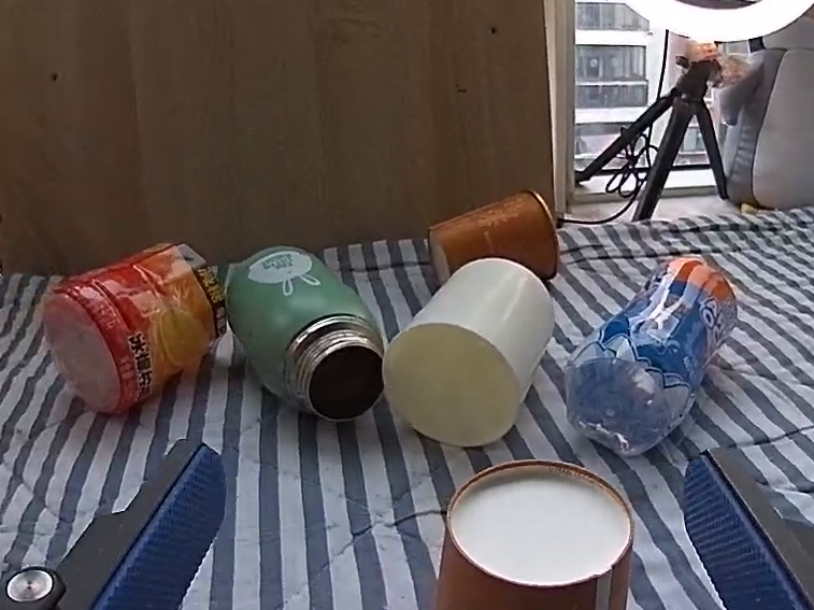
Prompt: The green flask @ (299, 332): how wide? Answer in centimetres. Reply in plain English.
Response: The width across the green flask @ (299, 332) works out to 7.7 centimetres.

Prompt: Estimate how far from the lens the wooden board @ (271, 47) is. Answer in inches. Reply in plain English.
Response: The wooden board @ (271, 47) sits 21.6 inches from the camera.

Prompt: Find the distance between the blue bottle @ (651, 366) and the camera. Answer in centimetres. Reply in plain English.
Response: The camera sees the blue bottle @ (651, 366) at a depth of 30.2 centimetres.

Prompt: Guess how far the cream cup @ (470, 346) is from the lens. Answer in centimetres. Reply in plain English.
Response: Looking through the camera, the cream cup @ (470, 346) is about 31.6 centimetres away.

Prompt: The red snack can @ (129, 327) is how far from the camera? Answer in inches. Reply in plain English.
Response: Relative to the camera, the red snack can @ (129, 327) sits at a depth of 13.4 inches.

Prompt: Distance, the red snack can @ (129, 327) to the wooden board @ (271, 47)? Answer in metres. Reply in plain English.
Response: The distance from the red snack can @ (129, 327) to the wooden board @ (271, 47) is 0.307 metres.

